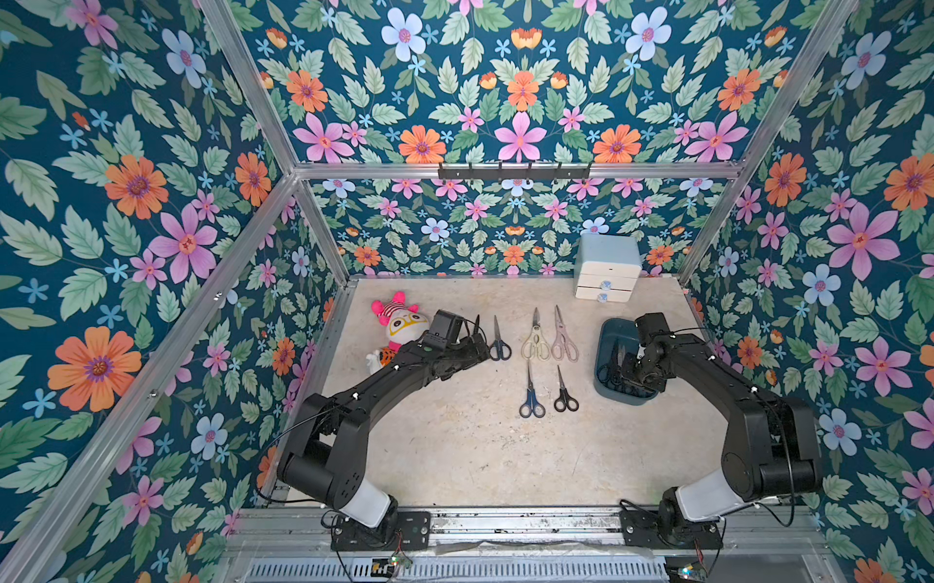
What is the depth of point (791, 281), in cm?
82.8
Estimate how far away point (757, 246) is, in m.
0.928
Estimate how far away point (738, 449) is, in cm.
47.1
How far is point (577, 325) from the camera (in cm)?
110.3
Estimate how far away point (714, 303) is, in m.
1.109
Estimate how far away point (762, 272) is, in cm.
91.1
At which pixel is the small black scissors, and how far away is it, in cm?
(564, 401), 93.8 cm
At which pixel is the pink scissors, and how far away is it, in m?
(563, 347), 1.052 m
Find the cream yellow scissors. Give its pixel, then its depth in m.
(536, 345), 1.041 m
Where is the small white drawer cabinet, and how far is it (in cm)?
(606, 266), 106.0 cm
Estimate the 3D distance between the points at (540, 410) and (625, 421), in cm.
22.0
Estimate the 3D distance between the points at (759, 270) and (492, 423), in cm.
79.6
